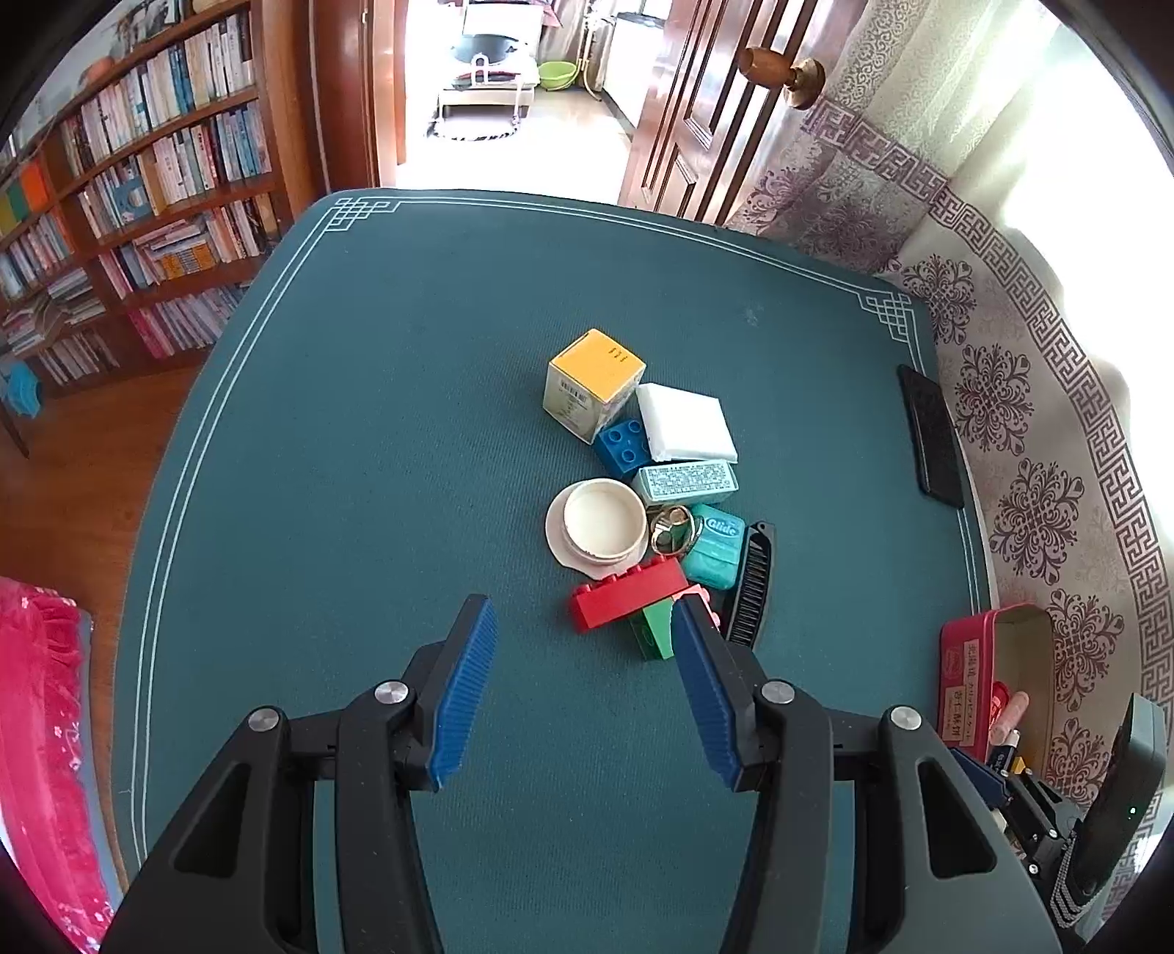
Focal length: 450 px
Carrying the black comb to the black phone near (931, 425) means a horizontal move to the right in the frame.
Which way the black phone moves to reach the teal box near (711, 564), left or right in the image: left.
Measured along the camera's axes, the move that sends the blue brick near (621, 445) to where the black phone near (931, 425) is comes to 13.8 inches right, 1.6 inches up and 3.5 inches forward.
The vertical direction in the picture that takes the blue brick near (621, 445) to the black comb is down.
